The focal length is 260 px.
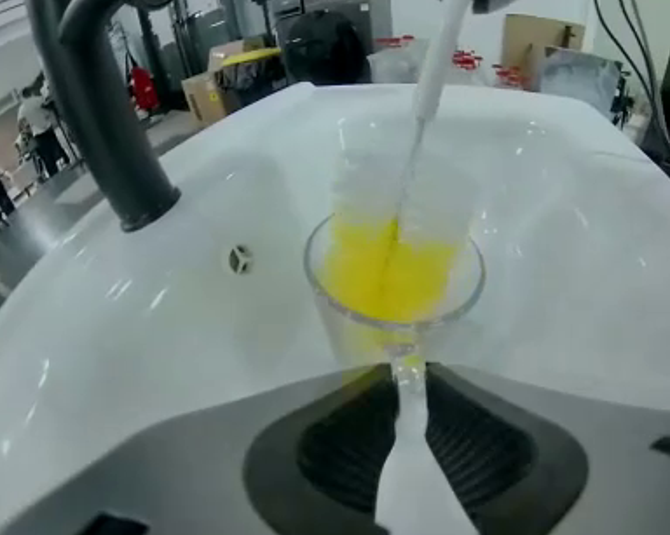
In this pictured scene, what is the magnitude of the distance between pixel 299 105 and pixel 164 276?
0.247 metres

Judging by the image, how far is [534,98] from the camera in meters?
0.213

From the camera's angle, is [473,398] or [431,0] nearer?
[473,398]

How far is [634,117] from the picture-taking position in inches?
41.66

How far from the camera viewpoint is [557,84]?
1.001 meters

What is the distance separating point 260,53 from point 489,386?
2.265m

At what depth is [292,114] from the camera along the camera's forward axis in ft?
0.865

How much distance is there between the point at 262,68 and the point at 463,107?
1.971 metres

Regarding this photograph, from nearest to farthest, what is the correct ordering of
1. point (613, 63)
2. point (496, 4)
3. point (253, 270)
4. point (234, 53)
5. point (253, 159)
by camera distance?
point (496, 4)
point (253, 270)
point (253, 159)
point (613, 63)
point (234, 53)

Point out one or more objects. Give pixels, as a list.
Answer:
- clear cup [395, 283]
- white sink basin [627, 300]

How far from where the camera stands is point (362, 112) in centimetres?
25.1

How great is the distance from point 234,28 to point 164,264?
10.710 feet

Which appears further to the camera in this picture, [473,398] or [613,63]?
[613,63]

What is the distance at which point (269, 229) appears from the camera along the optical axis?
0.575 feet

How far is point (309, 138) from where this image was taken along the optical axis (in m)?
0.227

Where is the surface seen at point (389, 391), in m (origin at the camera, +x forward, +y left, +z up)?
(0.101, -0.020, -0.051)

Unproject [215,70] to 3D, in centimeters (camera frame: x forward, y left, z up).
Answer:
(187.2, 110.0, 160.1)

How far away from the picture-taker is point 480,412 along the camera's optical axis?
2.69 inches
